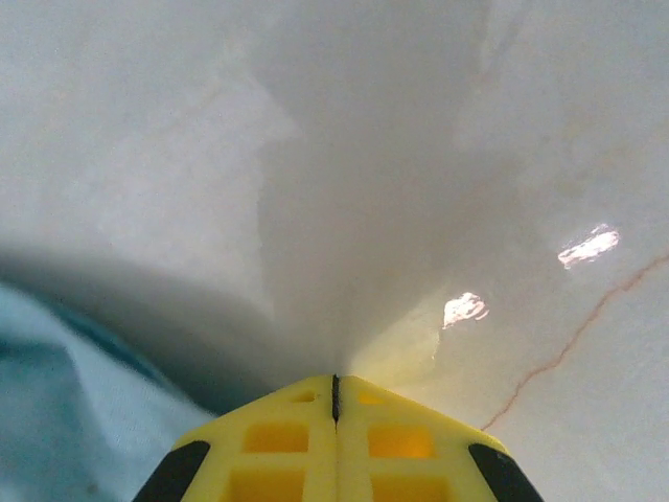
Q1. Give me the depth of the blue cloth at (63,419). Round it. Tell me briefly.
A1. About 9 cm.

Q2. Estimate the distance that separates the spot at (159,331) and the blue cloth at (63,419). Round it. Tell me briefly.
A2. Just about 3 cm.

Q3. the depth at the spot at (351,409)? Round it. Tell me briefly.
A3. About 7 cm.

Q4. Distance, the spot at (116,218) to the spot at (115,411)? Round it. Answer in a sentence.
A4. It's about 4 cm.

Q5. Of the spot at (665,264) and the spot at (159,331), which has the smaller depth? Answer in a sentence.
A5. The spot at (665,264) sits closer.

Q6. the depth at the spot at (115,411)? Round it. Tell me briefly.
A6. Looks like 9 cm.

Q7. From this vantage point, how far off is the spot at (504,159)? Round it. Tell me briefly.
A7. Somewhere near 7 cm.

Q8. Find the real distance, not the image one, between the spot at (665,264) and the spot at (504,159). Round it. Answer in a sentence.
A8. It comes to 4 cm.

